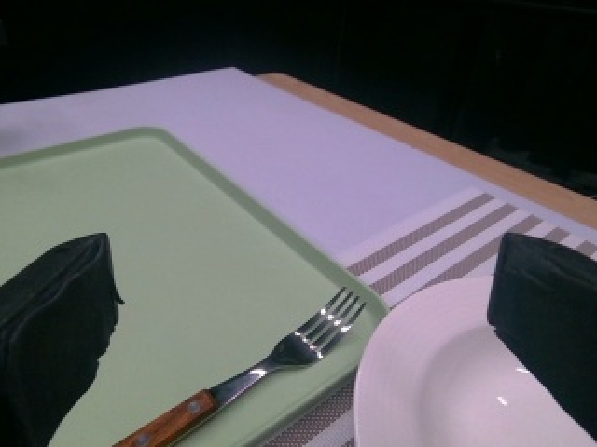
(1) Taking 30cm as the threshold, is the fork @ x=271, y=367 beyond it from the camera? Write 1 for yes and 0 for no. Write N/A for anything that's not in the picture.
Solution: 0
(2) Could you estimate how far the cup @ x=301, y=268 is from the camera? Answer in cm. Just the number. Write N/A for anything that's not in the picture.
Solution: N/A
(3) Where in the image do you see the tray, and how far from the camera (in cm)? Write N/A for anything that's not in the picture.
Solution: x=56, y=215, 33.3cm
